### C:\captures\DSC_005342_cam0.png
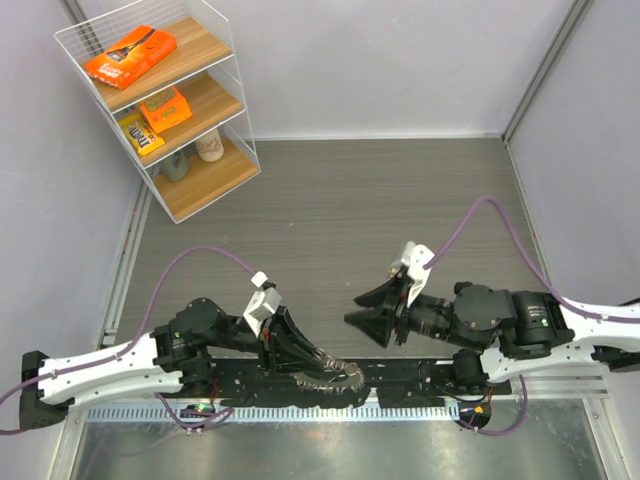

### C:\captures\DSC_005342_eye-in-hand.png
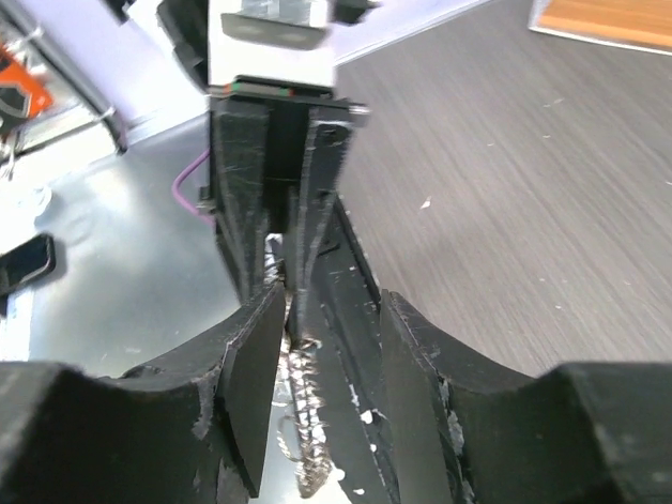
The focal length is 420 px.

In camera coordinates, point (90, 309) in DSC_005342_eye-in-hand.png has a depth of five hundred eighty millimetres.
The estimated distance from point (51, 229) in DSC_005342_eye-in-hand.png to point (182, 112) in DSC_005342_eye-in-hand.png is two hundred eighty-four millimetres.
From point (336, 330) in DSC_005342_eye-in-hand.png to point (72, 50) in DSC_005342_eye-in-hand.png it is five hundred sixty-four millimetres.
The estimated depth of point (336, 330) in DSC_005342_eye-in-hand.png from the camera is four hundred ninety-one millimetres.
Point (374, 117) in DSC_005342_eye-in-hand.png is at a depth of six hundred thirty-two millimetres.
